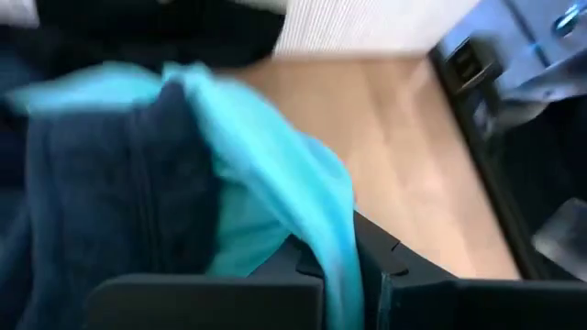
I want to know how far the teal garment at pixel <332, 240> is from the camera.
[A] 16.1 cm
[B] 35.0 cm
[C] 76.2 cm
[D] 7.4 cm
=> [D] 7.4 cm
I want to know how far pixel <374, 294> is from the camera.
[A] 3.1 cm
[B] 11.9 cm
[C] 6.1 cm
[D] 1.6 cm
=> [C] 6.1 cm
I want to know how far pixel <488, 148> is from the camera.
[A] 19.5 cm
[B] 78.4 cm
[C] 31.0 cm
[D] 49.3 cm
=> [C] 31.0 cm
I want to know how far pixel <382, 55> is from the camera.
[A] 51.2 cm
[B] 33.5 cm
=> [B] 33.5 cm
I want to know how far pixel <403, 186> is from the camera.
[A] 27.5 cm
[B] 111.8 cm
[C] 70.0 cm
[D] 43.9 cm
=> [A] 27.5 cm
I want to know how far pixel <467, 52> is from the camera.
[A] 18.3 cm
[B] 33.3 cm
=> [B] 33.3 cm
